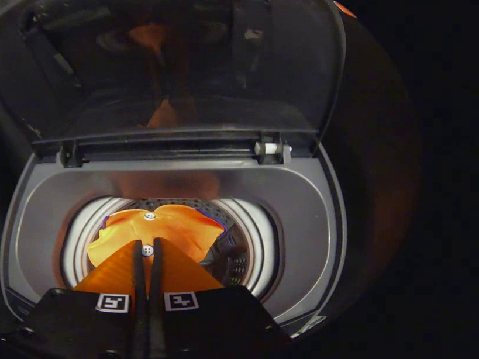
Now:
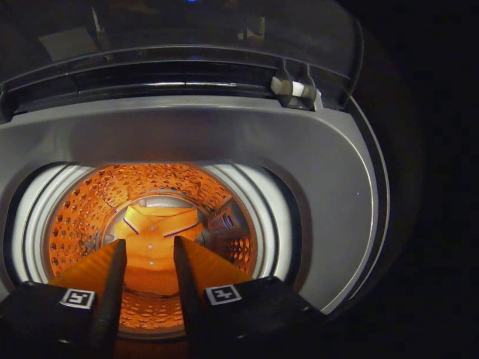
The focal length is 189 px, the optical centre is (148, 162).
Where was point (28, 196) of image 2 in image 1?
[82, 218]
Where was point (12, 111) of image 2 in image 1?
[81, 159]
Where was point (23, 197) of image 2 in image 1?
[77, 218]
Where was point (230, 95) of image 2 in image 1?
[225, 157]
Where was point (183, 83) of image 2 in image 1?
[202, 151]
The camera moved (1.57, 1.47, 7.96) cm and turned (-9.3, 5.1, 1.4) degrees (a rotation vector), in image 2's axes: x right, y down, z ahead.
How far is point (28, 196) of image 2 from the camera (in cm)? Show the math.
Match in image 1: (82, 218)
Lens distortion: too large to triangulate
Estimated depth ≈ 17.7 cm
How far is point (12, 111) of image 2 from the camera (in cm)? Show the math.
Match in image 1: (81, 159)
Lens distortion: too large to triangulate
Estimated depth ≈ 12.4 cm
